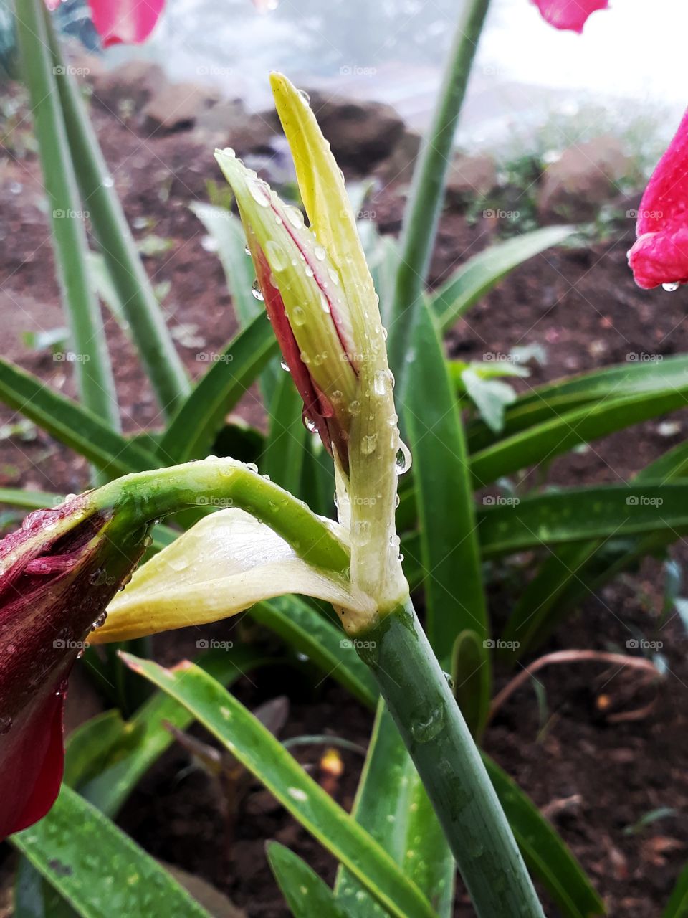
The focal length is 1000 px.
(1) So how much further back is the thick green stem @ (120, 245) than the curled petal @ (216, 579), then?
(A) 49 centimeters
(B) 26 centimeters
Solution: B
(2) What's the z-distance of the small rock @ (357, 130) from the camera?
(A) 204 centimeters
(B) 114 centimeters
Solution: B
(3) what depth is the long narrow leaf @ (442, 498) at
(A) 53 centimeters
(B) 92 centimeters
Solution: A
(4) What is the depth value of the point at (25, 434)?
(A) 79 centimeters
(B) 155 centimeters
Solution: A
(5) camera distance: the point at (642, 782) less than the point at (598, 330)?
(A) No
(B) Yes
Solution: B
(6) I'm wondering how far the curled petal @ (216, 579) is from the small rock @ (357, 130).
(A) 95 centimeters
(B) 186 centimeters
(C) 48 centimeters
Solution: A
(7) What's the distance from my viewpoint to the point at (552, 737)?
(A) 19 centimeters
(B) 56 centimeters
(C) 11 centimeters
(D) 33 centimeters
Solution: B
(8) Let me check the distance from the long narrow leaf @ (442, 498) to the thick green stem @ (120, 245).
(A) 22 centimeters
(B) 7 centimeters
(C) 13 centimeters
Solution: A
